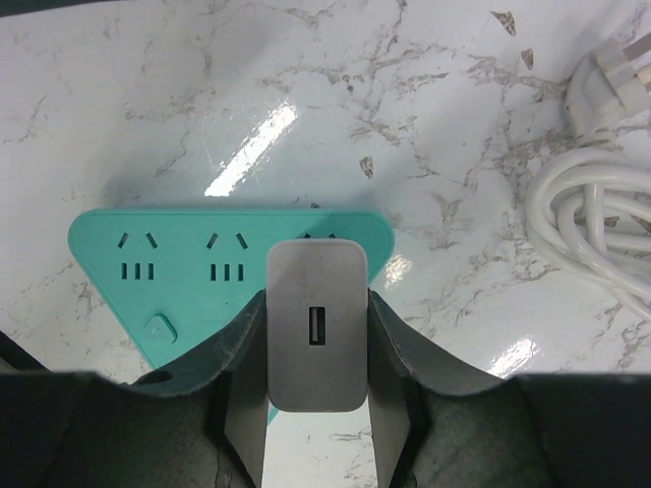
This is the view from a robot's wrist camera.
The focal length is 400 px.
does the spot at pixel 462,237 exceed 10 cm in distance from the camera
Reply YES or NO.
YES
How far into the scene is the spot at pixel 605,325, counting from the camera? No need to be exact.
21 cm
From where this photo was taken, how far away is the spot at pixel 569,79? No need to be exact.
19 cm
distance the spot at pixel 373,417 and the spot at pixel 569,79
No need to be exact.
18 cm
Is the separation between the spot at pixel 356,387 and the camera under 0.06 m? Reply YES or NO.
NO
